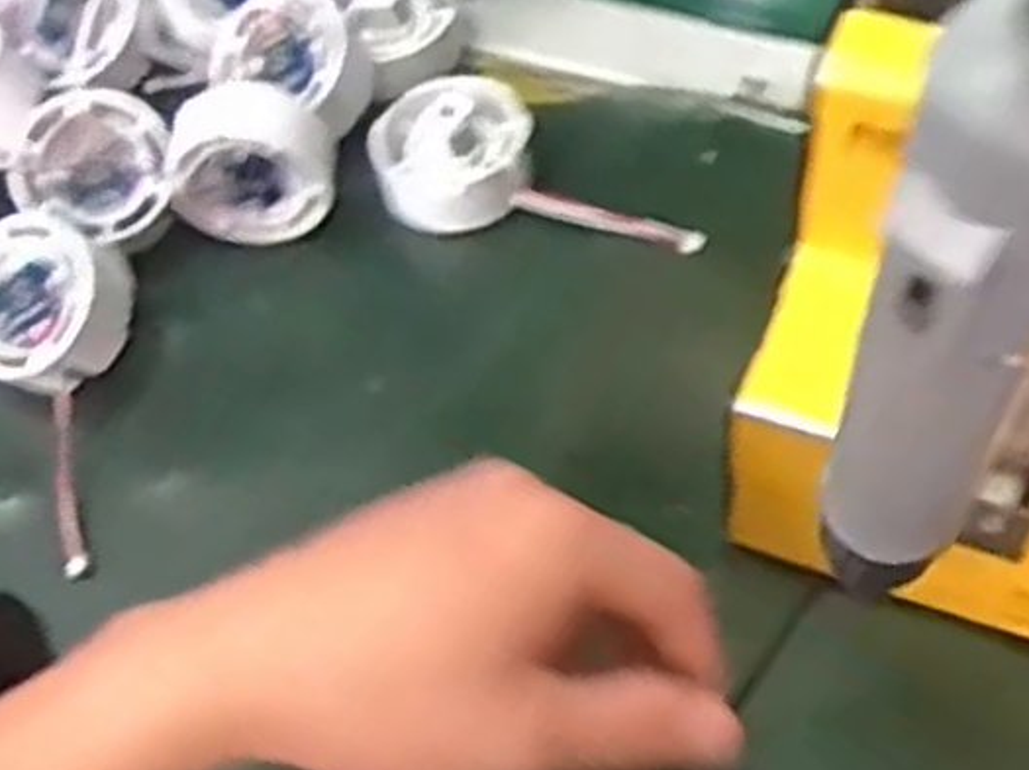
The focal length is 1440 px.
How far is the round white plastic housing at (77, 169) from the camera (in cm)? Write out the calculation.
Edges: (4, 178), (167, 179)
Actual size ≈ 5.8 cm
Apparent size = √((167 - 4)² + (179 - 178)²) = 163 px
Distance from the camera = focal length · actual size / apparent size = 1440 · 5.8 / 163 = 51.2 cm
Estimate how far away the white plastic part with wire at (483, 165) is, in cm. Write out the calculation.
Edges: (386, 209), (704, 235)
Actual size ≈ 11.6 cm
Apparent size = √((704 - 386)² + (235 - 209)²) = 319 px
Distance from the camera = focal length · actual size / apparent size = 1440 · 11.6 / 319 = 52.4 cm
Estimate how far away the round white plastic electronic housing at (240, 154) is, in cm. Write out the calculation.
Edges: (164, 163), (337, 163)
Actual size ≈ 6.2 cm
Apparent size = 337 - 164 = 173 px
Distance from the camera = focal length · actual size / apparent size = 1440 · 6.2 / 173 = 51.6 cm
